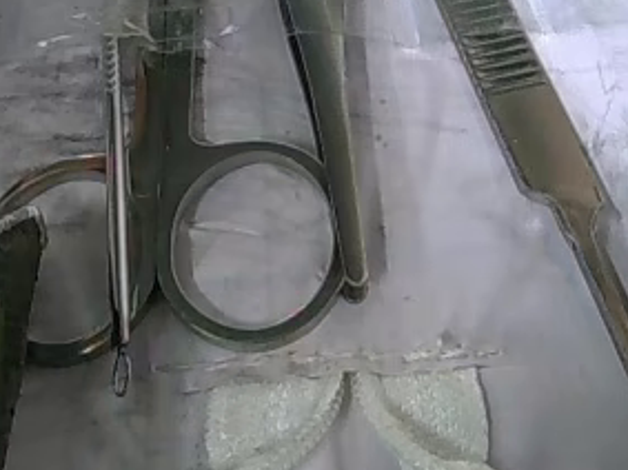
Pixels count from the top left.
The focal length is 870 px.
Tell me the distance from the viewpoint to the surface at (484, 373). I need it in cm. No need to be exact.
9
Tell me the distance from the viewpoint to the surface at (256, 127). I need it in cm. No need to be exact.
11
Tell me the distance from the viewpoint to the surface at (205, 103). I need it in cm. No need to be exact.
11
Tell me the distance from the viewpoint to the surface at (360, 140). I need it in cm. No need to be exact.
11
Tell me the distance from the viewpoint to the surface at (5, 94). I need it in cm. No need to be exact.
11
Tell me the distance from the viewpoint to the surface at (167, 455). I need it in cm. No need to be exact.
9
